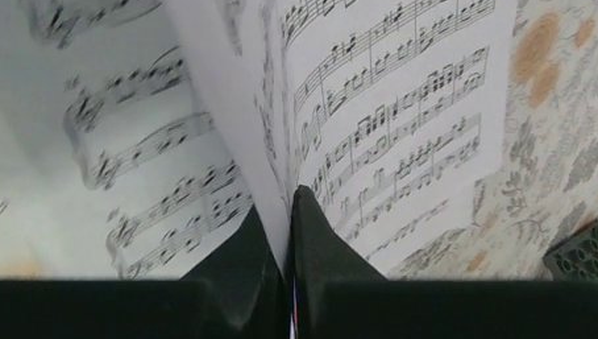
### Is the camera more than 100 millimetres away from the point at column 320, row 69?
yes

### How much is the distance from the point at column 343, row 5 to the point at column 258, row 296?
12.6 centimetres

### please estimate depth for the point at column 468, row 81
25.8 centimetres

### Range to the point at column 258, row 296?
7.6 centimetres

